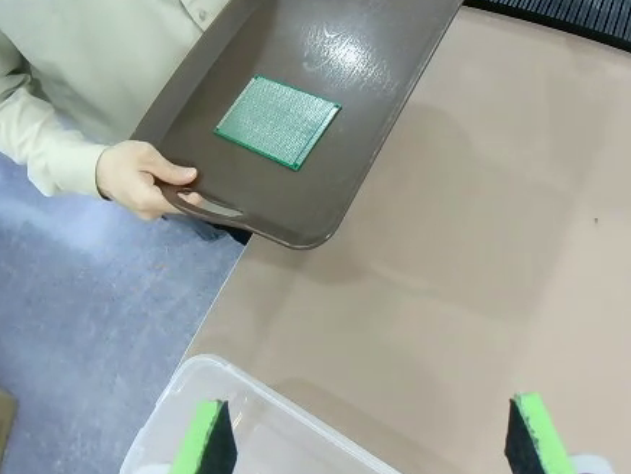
[request] What depth does the camera see point (555, 366) at?
A: 0.952 metres
B: 0.525 metres
C: 1.728 metres
[reply] B
[request] At what distance from the camera does point (110, 231) appear?
A: 3.347 metres
B: 1.922 metres
[reply] B
[request] the depth at point (407, 75)?
A: 0.289 metres
B: 0.164 metres
C: 0.508 metres
D: 0.093 metres
[reply] C
[request] what is distance of point (181, 23) to the camera
A: 0.611 metres
B: 0.314 metres
[reply] A
[request] What's the distance between point (181, 23) and point (110, 231)?
A: 0.867 metres
B: 1.472 metres
[reply] B
